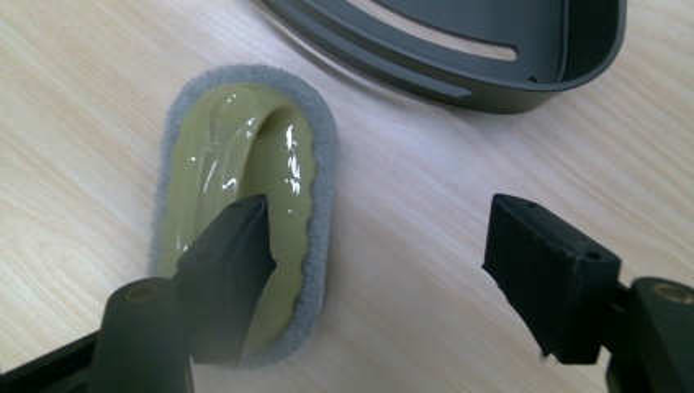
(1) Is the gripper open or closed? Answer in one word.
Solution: Open
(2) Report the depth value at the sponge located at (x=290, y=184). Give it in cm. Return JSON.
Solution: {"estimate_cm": 15.1}
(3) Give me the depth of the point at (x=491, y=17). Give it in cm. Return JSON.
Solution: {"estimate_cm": 17.7}
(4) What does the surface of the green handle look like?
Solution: It is smooth and glossy, with bright reflections.
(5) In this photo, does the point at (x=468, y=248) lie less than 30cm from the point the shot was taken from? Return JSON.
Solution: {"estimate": true}
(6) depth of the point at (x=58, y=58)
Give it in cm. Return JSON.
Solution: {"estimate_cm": 18.2}
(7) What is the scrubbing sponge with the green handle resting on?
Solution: a light wooden surface
